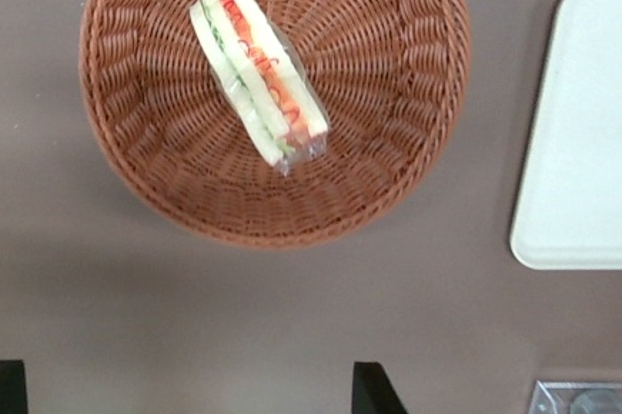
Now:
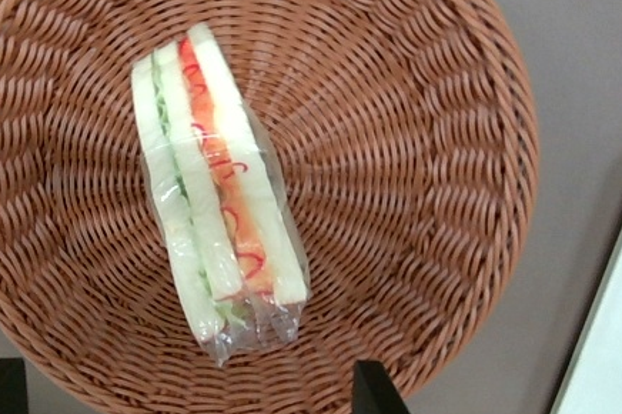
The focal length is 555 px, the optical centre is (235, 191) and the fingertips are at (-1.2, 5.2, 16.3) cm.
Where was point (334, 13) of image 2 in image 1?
out of view
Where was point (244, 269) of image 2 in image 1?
[289, 119]
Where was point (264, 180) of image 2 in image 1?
[290, 66]
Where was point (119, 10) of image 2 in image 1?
out of view
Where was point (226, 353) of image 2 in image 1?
[287, 168]
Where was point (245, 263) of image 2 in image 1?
[289, 116]
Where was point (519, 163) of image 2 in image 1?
[456, 21]
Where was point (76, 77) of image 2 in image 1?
[151, 25]
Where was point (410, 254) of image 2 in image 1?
[399, 99]
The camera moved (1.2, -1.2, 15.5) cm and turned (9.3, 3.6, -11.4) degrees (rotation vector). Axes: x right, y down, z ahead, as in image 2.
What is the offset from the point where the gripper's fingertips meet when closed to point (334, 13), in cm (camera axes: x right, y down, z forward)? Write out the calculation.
Same point in image 1: out of view, so can't triangulate
Estimated depth: about 29.0 cm
Right of the camera = (x - centre x) * depth / focal length = (334 - 235) * 29.0 / 555 = 5.2 cm
Down from the camera = (y - centre y) * depth / focal length = (13 - 191) * 29.0 / 555 = -9.3 cm
Offset = (right, down, depth) - fingertips = (5.2, -9.3, 29.0) - (-1.2, 5.2, 16.3) = (6.4, -14.5, 12.7) cm
Would closing now pinch that exact spot? no
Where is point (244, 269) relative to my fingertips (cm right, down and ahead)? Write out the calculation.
Same point in image 1: (289, 119)
Lens distortion: small
With the camera's turn undone = (289, 119) rotated by (-9.3, -3.6, 11.4) degrees = (258, 218)
Disparity in y = 218 - 269 = -51 px
Pixels from centre = 218 - 191 = 27 px
Depth = (focal length * move down - pixels from centre * move ahead) / disparity = (555 * (-1.2) - 27 * 15.5) / (-51) = (-666 - 418.5) / (-51) = -1084.5 / (-51) = 21.3 cm
Right of the camera = (x - centre x) * depth / focal length = (244 - 235) * 21.3 / 555 = 0.3 cm
Down from the camera = (y - centre y) * depth / focal length = (269 - 191) * 21.3 / 555 = 3.0 cm
Offset = (right, down, depth) - fingertips = (0.3, 3.0, 21.3) - (-1.2, 5.2, 16.3) = (1.5, -2.2, 5.0) cm
Would closing now pinch that exact spot? no
